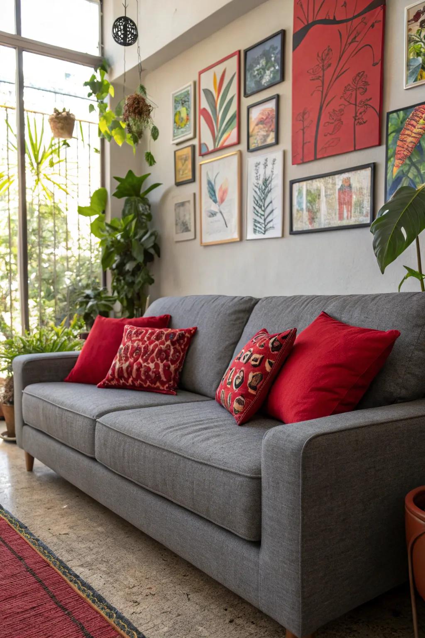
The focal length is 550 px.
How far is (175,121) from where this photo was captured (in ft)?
12.8

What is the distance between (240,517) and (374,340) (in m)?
0.67

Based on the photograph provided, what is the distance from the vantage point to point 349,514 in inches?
54.8

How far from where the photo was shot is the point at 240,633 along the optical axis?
1515 millimetres

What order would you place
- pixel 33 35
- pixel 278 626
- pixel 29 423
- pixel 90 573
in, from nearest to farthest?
1. pixel 278 626
2. pixel 90 573
3. pixel 29 423
4. pixel 33 35

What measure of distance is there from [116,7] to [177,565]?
4015mm

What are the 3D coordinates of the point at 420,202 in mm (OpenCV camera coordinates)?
(711, -396, 1895)

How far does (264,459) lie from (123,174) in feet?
11.5

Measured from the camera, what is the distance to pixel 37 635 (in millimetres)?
1499

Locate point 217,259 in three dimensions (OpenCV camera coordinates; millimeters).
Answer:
(31, -384, 3572)

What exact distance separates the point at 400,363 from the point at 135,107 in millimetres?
2681

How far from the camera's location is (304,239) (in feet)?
9.51

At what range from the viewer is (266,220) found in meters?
3.12

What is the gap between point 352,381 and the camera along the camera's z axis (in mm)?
1691

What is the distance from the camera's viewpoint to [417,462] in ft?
5.00

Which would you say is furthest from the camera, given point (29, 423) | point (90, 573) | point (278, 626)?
point (29, 423)

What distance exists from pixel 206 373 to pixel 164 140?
217cm

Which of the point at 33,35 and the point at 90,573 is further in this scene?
the point at 33,35

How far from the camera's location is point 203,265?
146 inches

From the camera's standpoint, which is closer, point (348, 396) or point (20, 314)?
point (348, 396)

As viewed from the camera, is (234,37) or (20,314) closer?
(234,37)

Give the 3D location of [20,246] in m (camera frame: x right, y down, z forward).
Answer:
(-1.45, -0.54, 4.17)

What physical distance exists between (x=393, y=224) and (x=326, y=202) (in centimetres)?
91
